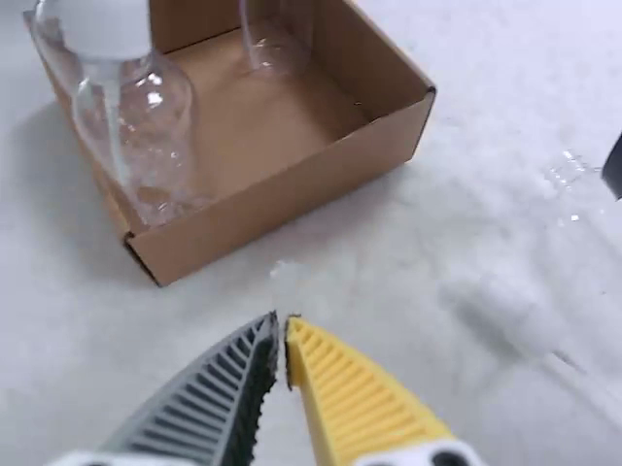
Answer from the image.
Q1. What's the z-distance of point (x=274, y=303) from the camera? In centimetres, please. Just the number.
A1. 21.0

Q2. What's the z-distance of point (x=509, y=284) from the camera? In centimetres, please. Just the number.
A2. 21.4

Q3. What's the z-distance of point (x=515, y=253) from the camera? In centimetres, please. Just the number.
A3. 22.1

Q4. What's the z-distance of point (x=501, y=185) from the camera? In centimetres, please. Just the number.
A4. 24.0

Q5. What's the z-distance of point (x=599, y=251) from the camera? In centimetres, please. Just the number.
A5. 22.2

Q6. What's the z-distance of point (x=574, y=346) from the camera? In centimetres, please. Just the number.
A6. 20.0

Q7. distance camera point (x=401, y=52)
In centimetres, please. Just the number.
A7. 20.9

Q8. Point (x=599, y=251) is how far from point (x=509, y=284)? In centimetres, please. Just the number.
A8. 5.2

